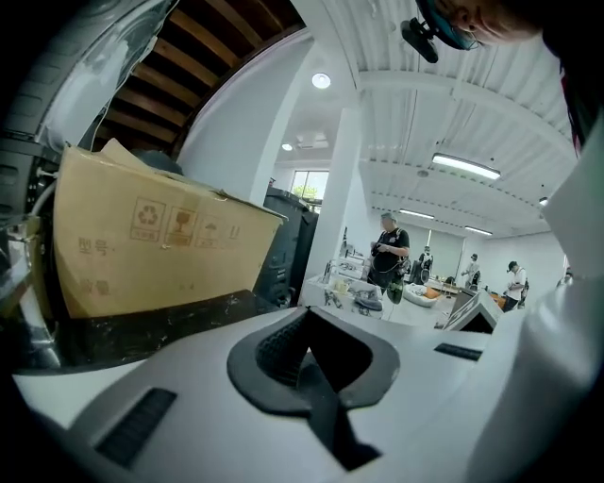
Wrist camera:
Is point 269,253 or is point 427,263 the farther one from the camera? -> point 427,263
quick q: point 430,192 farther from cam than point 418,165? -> yes
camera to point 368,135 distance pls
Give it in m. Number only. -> 1.92
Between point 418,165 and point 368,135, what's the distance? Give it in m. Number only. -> 1.26
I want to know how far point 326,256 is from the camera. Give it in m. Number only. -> 1.30
